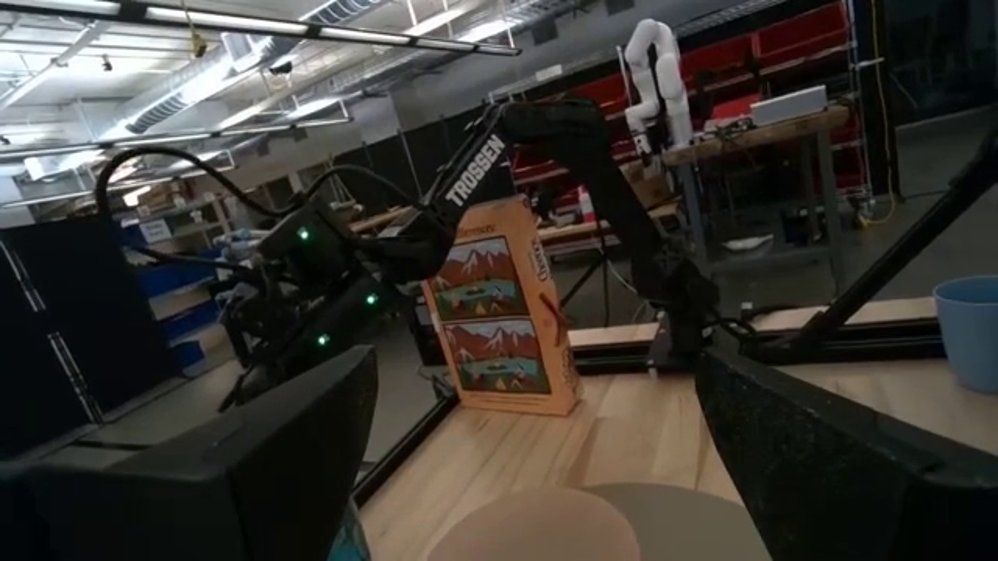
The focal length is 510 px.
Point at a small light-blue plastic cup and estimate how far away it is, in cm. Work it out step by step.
Location: (964, 295)
Edge pixels: (966, 278), (966, 385)
Apparent span = 385 - 278 = 107 px
True span ≈ 11.5 cm
Depth = focal length · true span / apparent span = 510 · 11.5 / 107 = 54.8 cm
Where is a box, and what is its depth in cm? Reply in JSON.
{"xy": [501, 329], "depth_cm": 72.1}
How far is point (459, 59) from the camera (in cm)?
531.1
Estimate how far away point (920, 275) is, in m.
2.69
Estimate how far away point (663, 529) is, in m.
0.47
